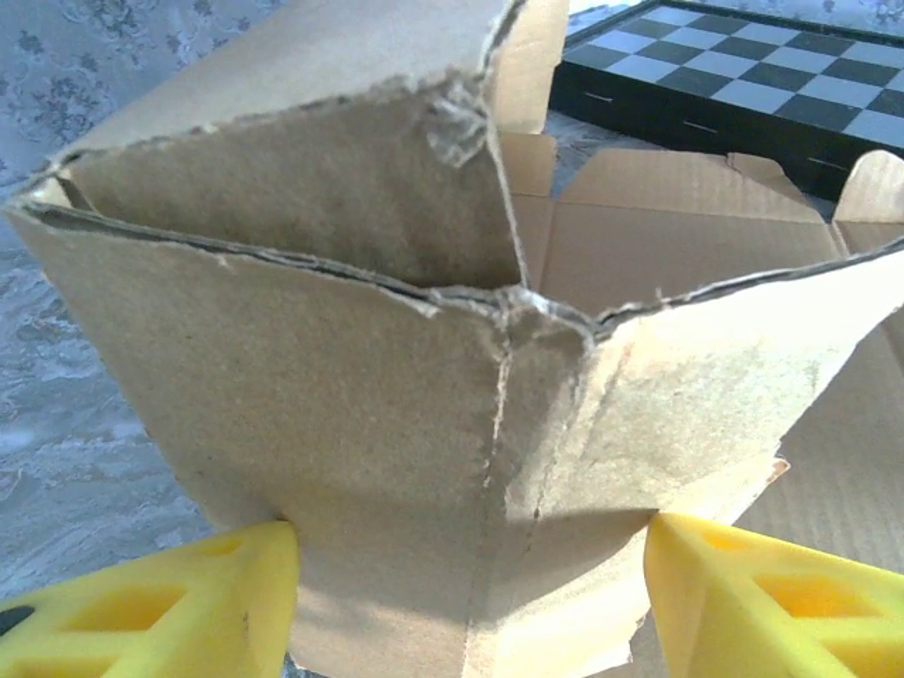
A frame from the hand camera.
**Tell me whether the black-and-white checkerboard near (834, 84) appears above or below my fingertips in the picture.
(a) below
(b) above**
(b)

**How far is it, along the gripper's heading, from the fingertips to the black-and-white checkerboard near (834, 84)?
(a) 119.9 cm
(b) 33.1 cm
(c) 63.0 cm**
(b)

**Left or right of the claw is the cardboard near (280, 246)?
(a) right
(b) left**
(b)

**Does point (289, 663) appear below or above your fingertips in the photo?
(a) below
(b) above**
(a)

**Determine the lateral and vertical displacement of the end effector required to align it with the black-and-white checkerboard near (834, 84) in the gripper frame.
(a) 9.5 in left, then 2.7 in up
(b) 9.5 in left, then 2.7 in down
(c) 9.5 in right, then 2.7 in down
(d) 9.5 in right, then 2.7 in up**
(d)

